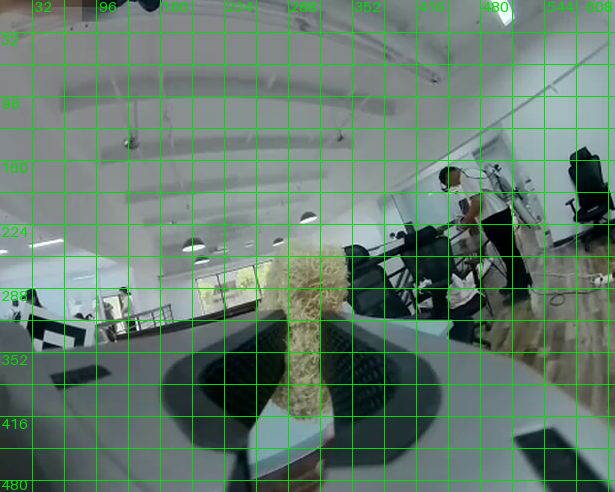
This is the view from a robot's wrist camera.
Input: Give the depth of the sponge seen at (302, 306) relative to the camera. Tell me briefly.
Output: Estimated at 0.4 feet.
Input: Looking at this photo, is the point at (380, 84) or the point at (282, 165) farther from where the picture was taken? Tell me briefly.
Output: The point at (282, 165).
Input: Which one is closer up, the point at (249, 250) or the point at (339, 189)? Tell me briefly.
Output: The point at (339, 189), by the look of it.
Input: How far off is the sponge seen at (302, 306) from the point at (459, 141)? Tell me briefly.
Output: They're about 14.0 feet apart.
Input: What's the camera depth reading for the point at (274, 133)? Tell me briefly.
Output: Its depth is about 12.2 feet.
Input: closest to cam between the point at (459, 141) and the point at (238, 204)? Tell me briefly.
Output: It looks like the point at (459, 141) is nearer.
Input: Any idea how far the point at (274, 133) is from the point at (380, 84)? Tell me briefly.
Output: About 7.6 feet, straight-line.
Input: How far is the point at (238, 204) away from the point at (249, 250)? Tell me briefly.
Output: About 6.7 feet apart.
